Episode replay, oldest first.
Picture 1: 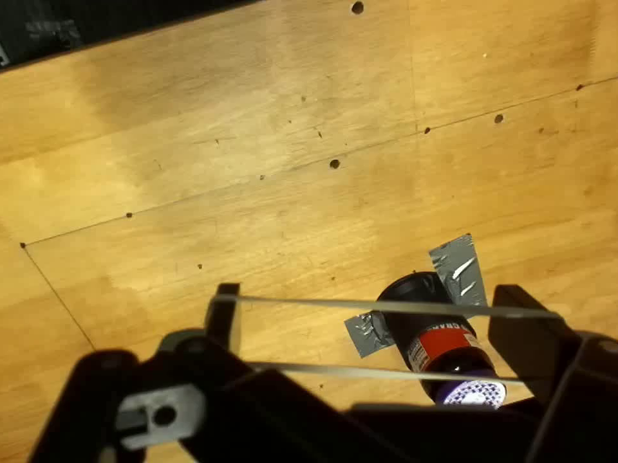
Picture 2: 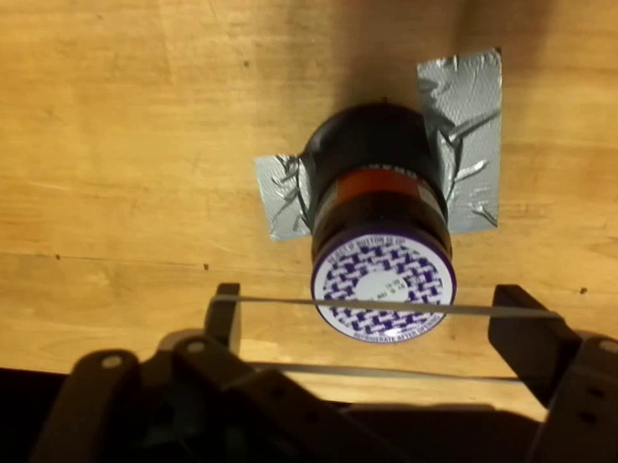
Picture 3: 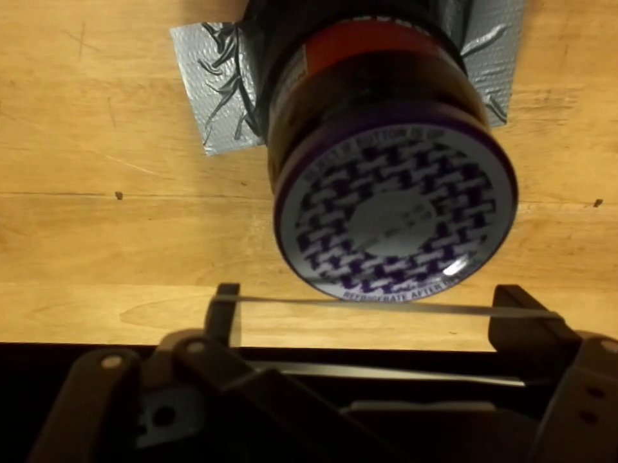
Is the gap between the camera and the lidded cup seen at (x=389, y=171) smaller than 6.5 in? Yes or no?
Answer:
Yes.
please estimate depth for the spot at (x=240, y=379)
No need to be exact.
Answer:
4 in.
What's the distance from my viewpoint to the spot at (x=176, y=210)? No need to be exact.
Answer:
12 in.
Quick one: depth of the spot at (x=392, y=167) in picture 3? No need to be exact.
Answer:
5 in.
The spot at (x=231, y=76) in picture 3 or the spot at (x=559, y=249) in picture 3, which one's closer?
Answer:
The spot at (x=231, y=76) in picture 3.
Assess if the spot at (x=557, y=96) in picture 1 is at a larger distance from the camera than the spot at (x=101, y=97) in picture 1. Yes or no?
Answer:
Yes.
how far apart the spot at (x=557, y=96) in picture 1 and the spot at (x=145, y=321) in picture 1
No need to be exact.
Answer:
19 in.
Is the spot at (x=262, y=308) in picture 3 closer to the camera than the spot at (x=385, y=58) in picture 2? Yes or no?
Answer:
No.
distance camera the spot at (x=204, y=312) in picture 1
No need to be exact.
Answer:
20 in.
